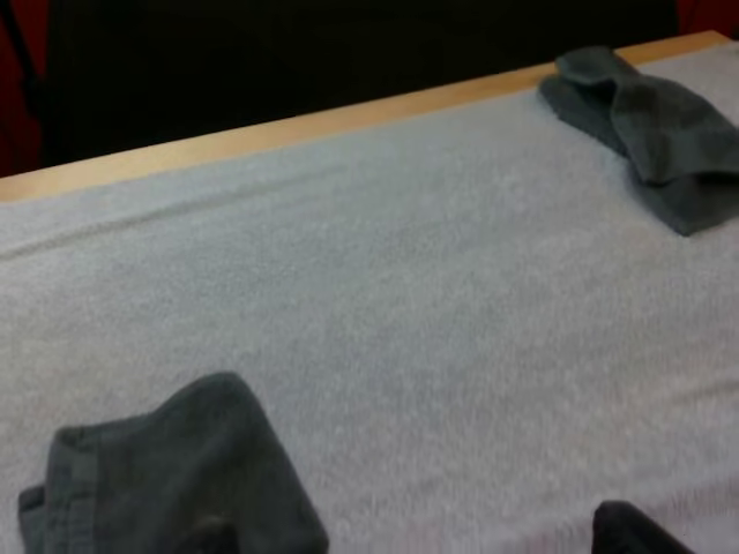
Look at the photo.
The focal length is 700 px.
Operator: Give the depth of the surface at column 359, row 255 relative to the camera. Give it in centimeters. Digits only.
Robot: 55.5
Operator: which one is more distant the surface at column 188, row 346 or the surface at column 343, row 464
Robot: surface at column 188, row 346
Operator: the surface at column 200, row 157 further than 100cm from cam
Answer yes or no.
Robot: No.
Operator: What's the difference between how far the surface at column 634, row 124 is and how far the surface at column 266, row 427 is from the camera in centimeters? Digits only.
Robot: 18.1
